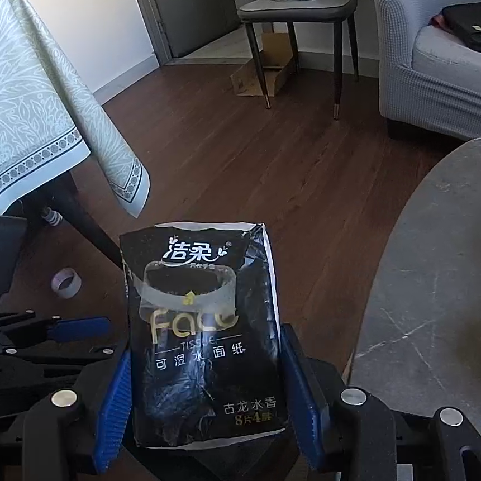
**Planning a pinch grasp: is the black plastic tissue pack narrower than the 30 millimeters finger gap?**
No

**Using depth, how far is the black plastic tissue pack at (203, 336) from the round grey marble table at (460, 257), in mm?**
About 139 millimeters

